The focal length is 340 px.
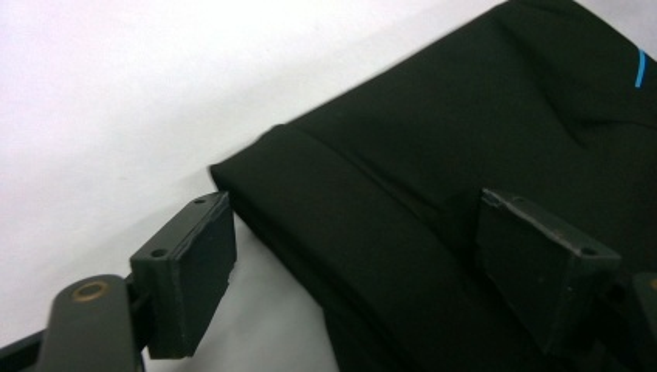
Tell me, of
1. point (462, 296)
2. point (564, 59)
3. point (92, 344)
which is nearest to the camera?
point (92, 344)

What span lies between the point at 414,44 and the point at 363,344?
147 millimetres

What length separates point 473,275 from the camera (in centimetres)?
9.7

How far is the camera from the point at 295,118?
0.445ft

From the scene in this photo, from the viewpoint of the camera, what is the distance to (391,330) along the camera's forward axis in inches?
3.28

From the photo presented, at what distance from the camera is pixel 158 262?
0.060m

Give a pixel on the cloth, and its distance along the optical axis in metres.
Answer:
[481, 117], 0.134 metres

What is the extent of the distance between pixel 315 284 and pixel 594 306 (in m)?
0.060

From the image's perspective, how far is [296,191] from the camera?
9.5 centimetres

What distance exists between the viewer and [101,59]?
135 mm

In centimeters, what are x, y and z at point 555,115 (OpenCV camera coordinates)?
(10.3, -3.2, 15.1)

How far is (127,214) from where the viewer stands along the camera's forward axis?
111 mm

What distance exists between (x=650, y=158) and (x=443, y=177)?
0.356 ft

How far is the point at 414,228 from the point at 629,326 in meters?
0.051

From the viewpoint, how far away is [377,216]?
9.7cm

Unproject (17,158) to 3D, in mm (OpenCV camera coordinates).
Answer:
(-104, -9, 112)

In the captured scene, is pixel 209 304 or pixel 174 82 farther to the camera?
pixel 174 82

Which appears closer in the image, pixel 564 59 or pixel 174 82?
pixel 174 82
